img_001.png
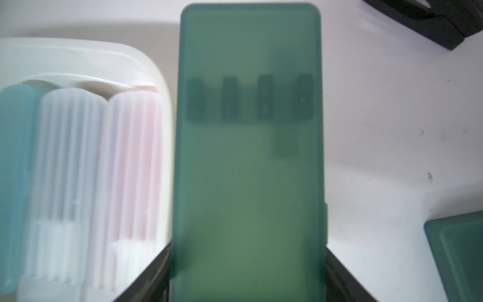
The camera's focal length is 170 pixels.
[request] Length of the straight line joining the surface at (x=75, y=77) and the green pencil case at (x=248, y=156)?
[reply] Around 23.0 centimeters
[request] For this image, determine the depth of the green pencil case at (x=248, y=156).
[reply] Around 7.8 centimeters
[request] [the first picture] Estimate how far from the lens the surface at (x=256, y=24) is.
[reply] Around 8.2 centimeters
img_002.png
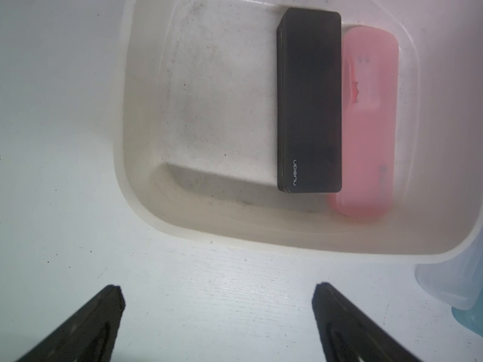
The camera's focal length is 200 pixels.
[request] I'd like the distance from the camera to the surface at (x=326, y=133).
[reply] Around 25.0 centimeters
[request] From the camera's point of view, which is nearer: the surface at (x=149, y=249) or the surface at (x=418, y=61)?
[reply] The surface at (x=149, y=249)
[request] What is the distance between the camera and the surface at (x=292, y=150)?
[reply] Around 24.0 centimeters
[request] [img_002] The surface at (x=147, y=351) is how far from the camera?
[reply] Around 23.0 centimeters
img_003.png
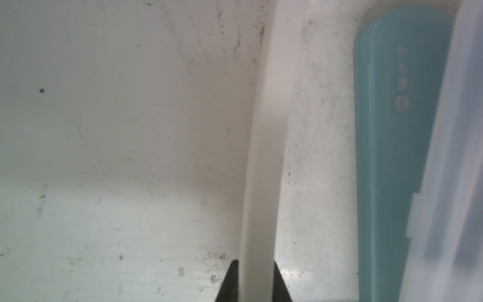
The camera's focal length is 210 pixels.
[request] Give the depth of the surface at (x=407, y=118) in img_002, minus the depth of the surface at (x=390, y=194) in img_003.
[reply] 15.5 centimeters
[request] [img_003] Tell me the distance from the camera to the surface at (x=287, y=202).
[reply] Around 14.4 centimeters
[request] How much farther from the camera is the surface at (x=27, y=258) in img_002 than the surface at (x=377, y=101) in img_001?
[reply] 2.9 centimeters
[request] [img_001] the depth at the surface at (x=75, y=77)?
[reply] Around 18.7 centimeters
